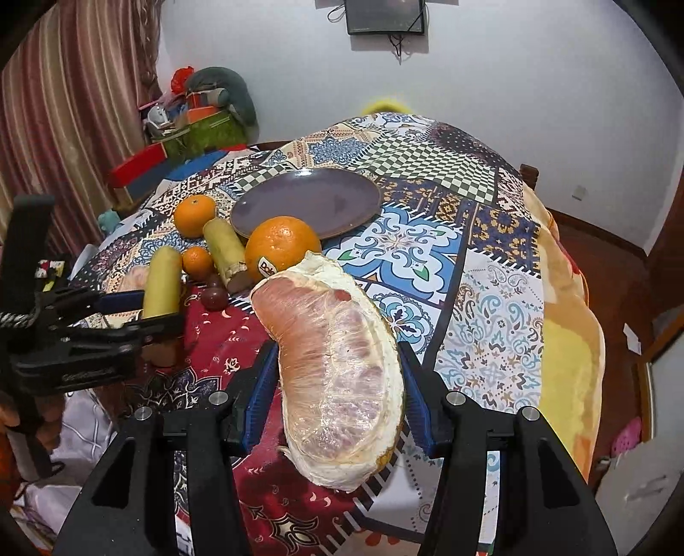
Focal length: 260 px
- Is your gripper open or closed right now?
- It is partly open, with its jaws on either side of a piece of peeled citrus fruit.
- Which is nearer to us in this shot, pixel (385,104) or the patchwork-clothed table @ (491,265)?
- The patchwork-clothed table @ (491,265).
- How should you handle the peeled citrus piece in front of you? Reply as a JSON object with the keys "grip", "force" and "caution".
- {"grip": "hold it by its sides between the two blue pads", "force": "gentle", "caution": "squeezing too hard could crush the soft flesh and release juice"}
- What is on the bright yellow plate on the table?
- The plate on the table is actually dark purplish-grey, not bright yellow, and it looks empty.
